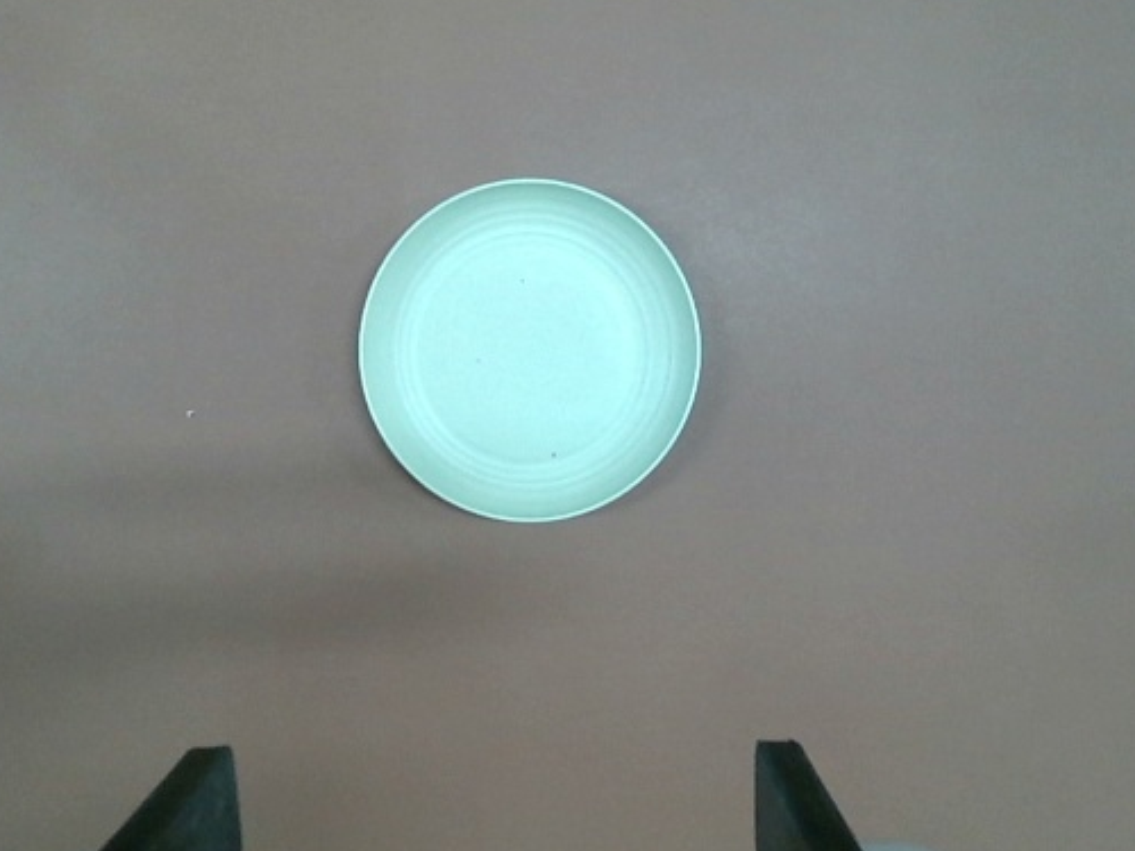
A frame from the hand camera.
Please work out how wide the green plate located at (530, 348) is. Measure in m. Leave out the unit.
=> 0.229
For this image, determine the depth of the green plate located at (530, 348). Measure in m. Leave out the unit.
=> 0.598
